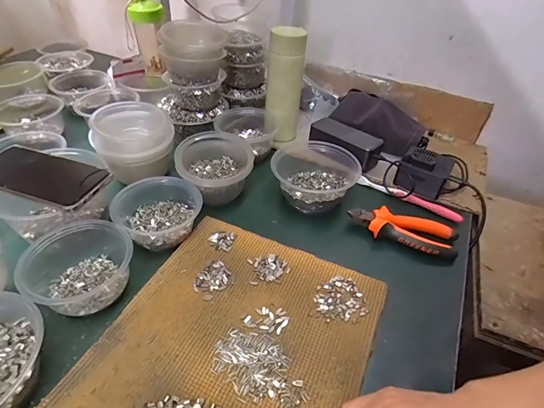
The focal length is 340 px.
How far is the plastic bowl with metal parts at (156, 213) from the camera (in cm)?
48.0
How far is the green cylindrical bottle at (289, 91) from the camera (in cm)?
64.7
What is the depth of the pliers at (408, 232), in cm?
50.9
